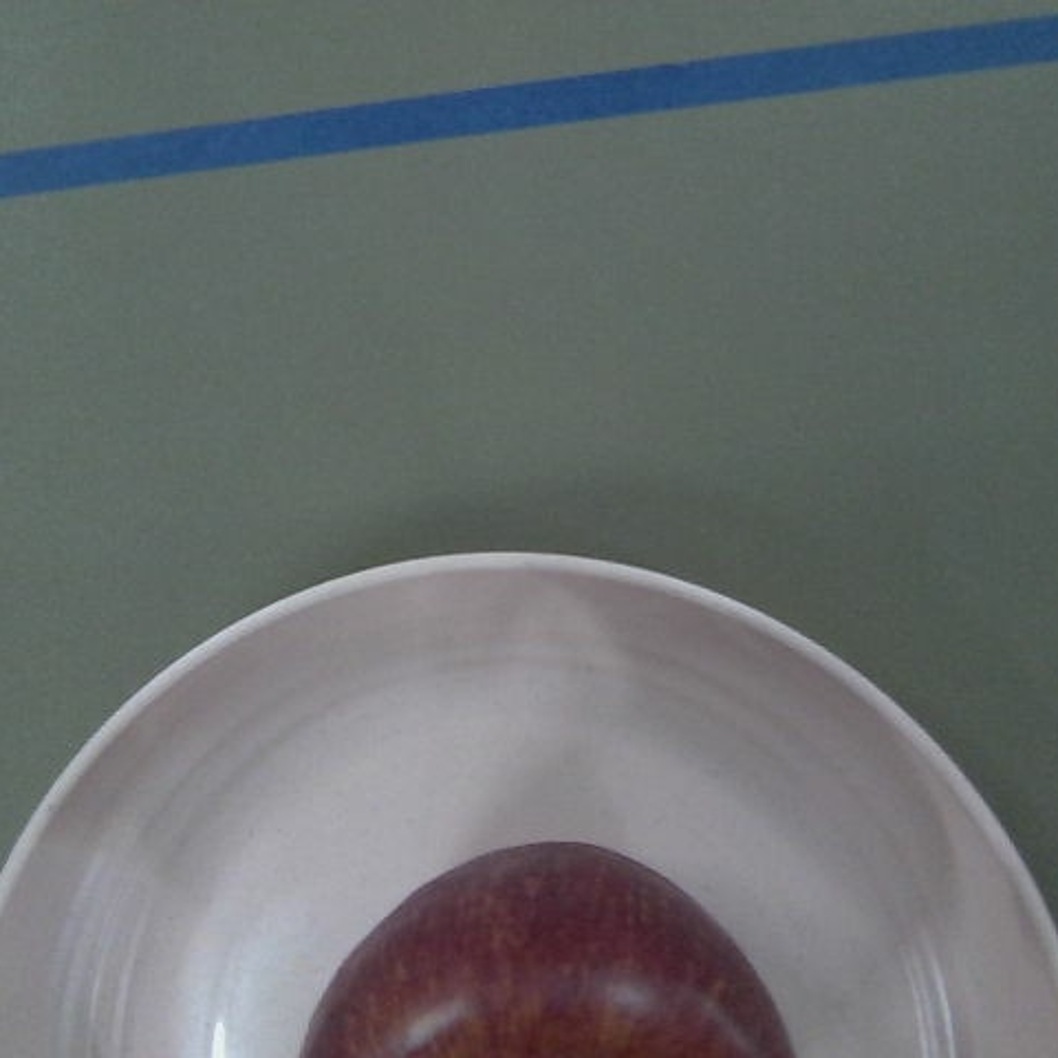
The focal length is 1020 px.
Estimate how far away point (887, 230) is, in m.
0.212
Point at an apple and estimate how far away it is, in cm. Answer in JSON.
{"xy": [547, 970], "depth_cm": 14.1}
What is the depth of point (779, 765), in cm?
19.7
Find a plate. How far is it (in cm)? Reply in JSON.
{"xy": [261, 794], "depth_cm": 20.5}
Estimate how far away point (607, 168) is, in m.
0.217
